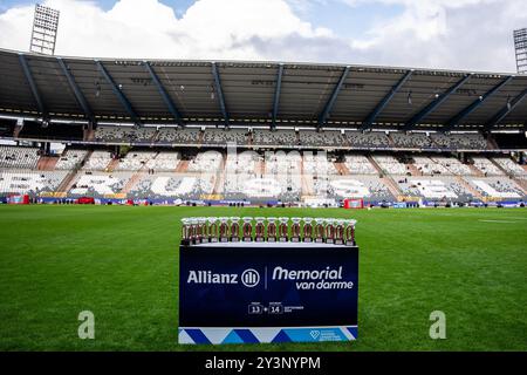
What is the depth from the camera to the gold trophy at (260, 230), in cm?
493.4
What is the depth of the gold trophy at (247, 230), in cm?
487.9
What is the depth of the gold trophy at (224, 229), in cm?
494.7
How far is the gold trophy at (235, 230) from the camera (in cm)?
483.2
